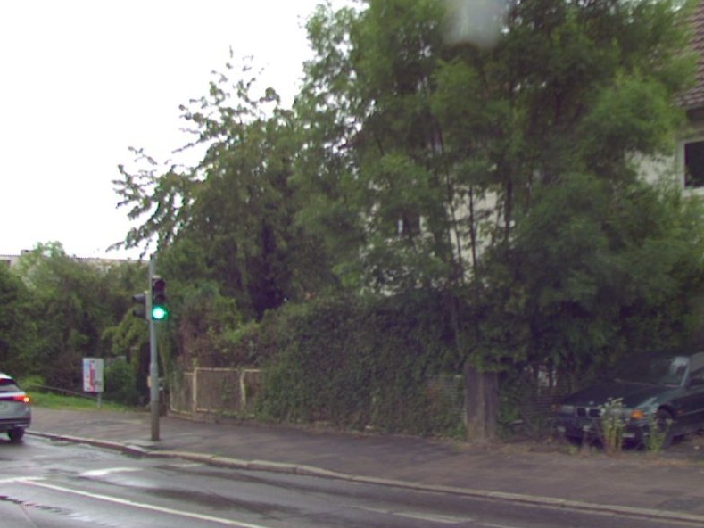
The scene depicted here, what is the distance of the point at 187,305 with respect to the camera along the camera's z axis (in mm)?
22986

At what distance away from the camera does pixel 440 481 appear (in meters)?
11.5

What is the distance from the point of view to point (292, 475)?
41.7 ft

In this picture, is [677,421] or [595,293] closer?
[677,421]

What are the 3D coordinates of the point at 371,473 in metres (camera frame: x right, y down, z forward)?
(0.27, 2.84, 12.22)

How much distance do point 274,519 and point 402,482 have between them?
25.4ft

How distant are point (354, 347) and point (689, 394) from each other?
6.11m

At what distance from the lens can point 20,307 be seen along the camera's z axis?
41.1 meters

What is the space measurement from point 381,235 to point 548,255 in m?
3.21

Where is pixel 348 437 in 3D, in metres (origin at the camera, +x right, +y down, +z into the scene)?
(-0.07, 3.15, 16.44)

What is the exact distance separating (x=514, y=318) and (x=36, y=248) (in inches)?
2662

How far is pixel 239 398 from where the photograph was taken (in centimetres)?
2014

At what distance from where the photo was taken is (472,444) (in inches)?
565

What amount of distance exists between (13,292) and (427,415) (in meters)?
31.0

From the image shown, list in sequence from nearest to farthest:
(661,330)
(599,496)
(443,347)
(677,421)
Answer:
(599,496)
(677,421)
(443,347)
(661,330)

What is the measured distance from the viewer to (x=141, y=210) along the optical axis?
94.7 feet

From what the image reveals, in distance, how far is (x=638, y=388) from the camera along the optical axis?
526 inches

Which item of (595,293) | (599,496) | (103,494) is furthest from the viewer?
(595,293)

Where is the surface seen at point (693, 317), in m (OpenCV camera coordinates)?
(6.22, 0.97, 16.24)

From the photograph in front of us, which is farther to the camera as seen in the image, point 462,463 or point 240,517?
point 240,517

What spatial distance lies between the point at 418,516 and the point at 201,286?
37.0ft

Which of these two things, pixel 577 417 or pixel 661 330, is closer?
pixel 577 417

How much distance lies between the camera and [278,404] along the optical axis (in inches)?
736
